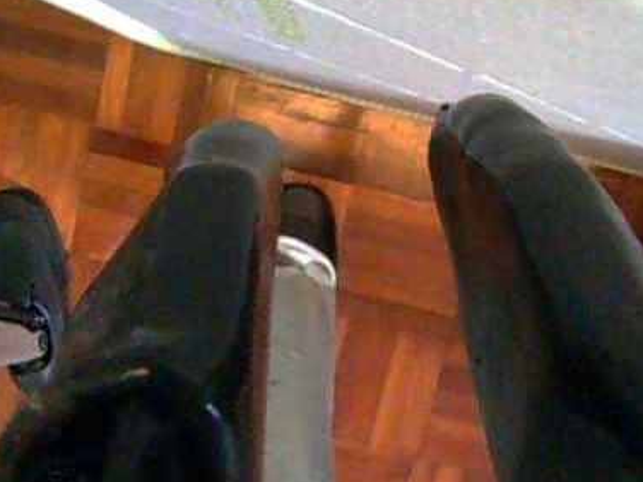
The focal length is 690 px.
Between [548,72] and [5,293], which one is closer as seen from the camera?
[548,72]

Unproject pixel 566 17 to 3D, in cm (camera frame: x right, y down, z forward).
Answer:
(6.5, -5.9, 18.1)

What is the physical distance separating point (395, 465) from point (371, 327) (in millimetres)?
154

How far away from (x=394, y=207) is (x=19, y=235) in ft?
1.165

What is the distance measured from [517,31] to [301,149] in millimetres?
462

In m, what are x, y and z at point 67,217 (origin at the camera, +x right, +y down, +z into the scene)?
(-0.248, -0.023, 0.689)

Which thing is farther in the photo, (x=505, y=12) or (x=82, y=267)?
(x=82, y=267)

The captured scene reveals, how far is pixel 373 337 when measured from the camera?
702 millimetres

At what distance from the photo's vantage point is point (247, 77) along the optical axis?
0.651 m

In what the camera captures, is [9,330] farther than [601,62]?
Yes

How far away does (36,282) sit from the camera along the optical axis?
66.7 centimetres

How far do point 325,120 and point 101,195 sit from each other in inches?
9.04

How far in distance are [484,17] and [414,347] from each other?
1.741ft

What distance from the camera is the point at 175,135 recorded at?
2.186 ft

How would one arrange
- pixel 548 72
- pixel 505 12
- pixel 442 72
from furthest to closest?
pixel 442 72 → pixel 548 72 → pixel 505 12

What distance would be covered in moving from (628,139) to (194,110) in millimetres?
400

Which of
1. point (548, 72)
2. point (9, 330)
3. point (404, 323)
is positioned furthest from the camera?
point (404, 323)

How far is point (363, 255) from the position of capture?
0.683 metres

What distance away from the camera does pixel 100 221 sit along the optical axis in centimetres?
68.7

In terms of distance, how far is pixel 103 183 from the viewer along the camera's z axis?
2.230 ft

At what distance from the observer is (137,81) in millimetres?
660

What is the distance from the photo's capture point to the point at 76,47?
65.7cm

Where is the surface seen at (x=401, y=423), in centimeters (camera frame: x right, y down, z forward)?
(8.2, 18.8, 72.2)
